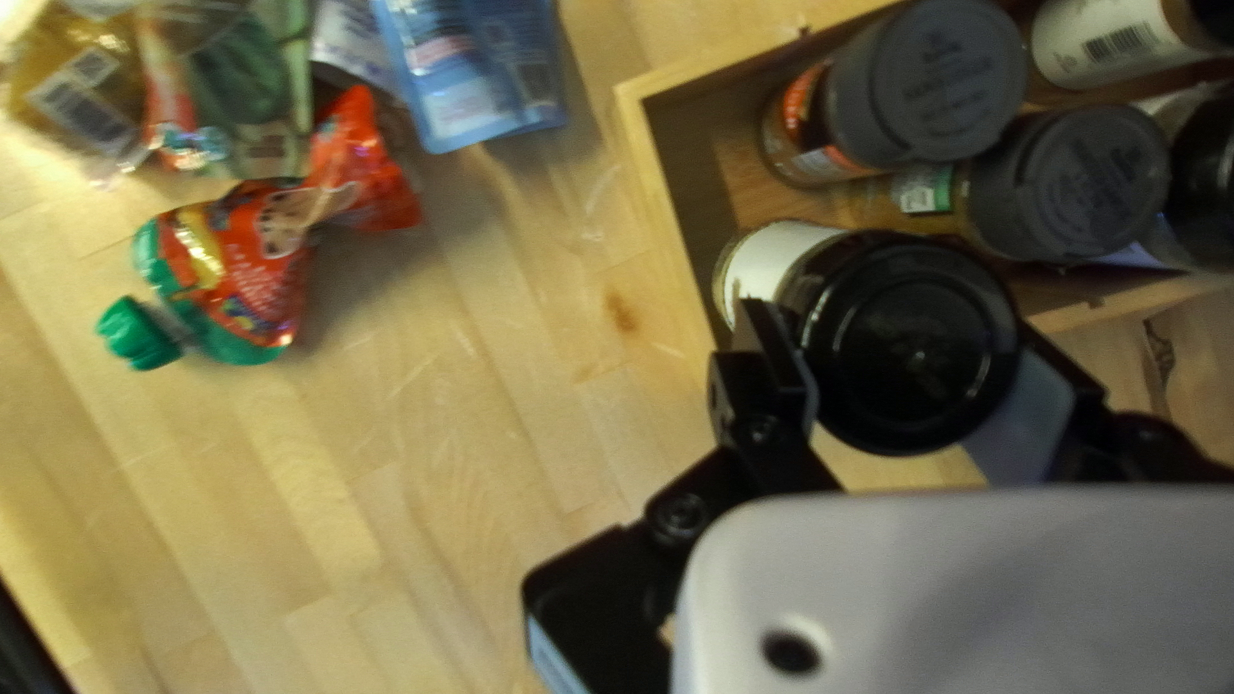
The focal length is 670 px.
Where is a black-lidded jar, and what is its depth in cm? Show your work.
Location: (914, 345)
Edge pixels: (812, 373), (952, 247)
Size in the image = √((952 − 812)² + (373 − 247)²) = 188 px
Physical size ≈ 3.6 cm
Depth = focal length × physical size / size in the image = 670 × 3.6 / 188 = 12.8 cm
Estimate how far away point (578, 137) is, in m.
0.289
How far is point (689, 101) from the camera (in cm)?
27.8
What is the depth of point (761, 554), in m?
0.084
